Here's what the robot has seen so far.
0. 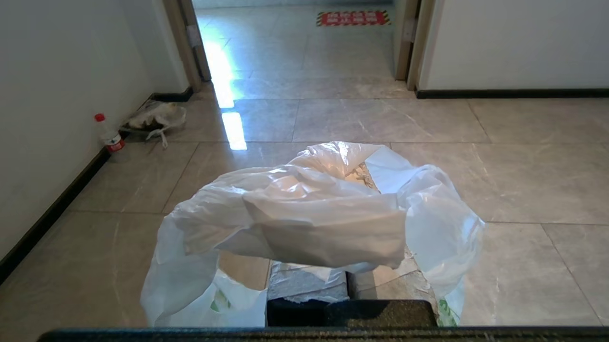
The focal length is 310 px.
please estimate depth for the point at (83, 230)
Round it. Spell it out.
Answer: one hundred two centimetres
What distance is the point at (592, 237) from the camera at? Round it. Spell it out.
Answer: ninety centimetres
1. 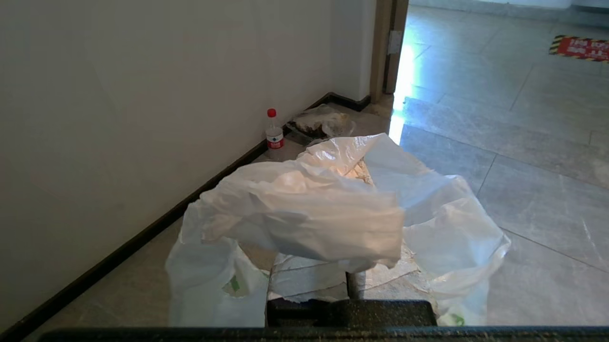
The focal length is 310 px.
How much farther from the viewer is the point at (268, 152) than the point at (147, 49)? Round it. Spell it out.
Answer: fifty-two centimetres
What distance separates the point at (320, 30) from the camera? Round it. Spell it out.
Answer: one hundred twenty-nine centimetres
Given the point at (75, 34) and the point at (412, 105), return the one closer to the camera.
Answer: the point at (75, 34)
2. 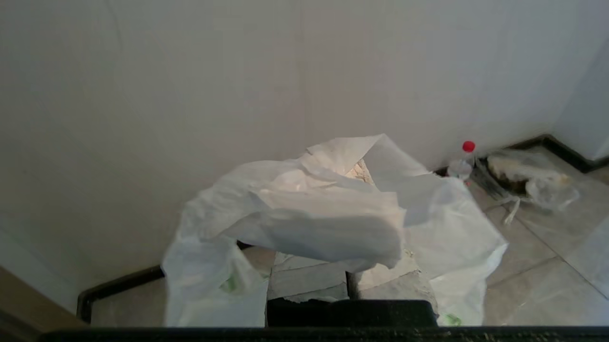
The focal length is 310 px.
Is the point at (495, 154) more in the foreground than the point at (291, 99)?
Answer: nope
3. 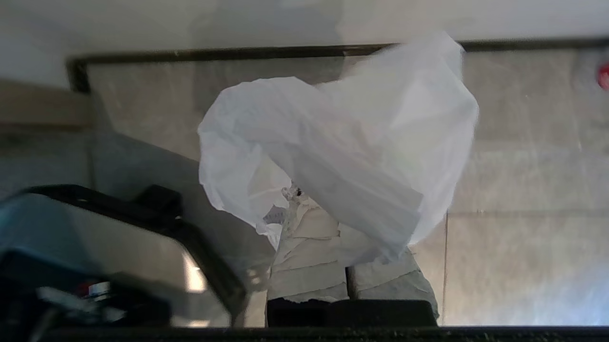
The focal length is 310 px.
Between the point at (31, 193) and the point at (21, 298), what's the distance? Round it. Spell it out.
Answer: eighteen centimetres
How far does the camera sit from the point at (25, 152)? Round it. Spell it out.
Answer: seventy-three centimetres
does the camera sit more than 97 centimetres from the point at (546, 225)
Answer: nope
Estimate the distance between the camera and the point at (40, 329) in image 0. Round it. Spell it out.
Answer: seventy-nine centimetres
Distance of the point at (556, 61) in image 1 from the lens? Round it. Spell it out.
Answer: one hundred eighty centimetres
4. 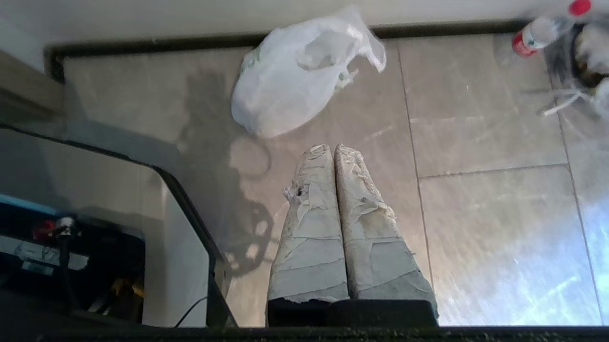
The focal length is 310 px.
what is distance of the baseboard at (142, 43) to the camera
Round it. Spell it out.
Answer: seventy-one centimetres
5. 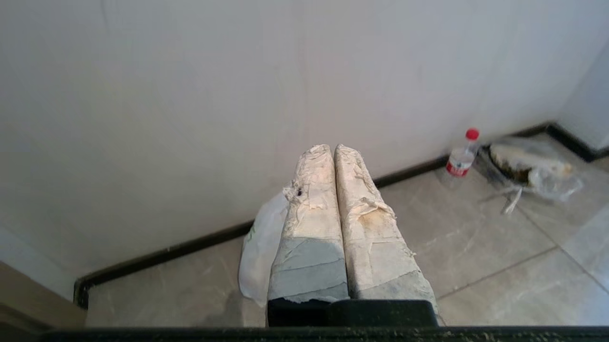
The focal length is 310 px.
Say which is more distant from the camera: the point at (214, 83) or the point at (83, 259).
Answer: the point at (83, 259)
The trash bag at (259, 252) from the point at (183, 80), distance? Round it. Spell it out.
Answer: thirty-eight centimetres
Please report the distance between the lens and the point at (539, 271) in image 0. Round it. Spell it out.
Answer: eighty-three centimetres
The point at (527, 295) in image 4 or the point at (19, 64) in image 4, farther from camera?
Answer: the point at (527, 295) in image 4
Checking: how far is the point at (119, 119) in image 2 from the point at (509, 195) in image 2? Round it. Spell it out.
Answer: one hundred seven centimetres
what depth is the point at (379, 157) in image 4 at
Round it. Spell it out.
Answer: seventy-five centimetres
